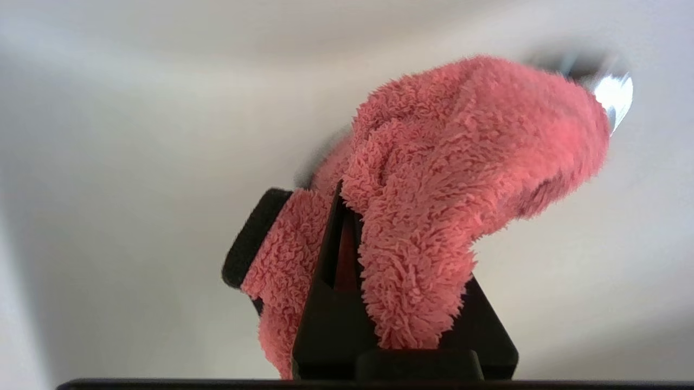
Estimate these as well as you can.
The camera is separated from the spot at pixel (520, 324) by twenty-one centimetres.
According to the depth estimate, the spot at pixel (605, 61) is twenty-one centimetres from the camera.
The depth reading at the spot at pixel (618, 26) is twenty-one centimetres.
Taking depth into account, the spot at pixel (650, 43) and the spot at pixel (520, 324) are nineteen centimetres apart.
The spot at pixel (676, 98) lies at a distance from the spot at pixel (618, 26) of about six centimetres.
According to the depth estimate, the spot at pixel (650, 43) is twenty-one centimetres from the camera.
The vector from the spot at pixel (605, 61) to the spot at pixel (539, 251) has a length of twelve centimetres.
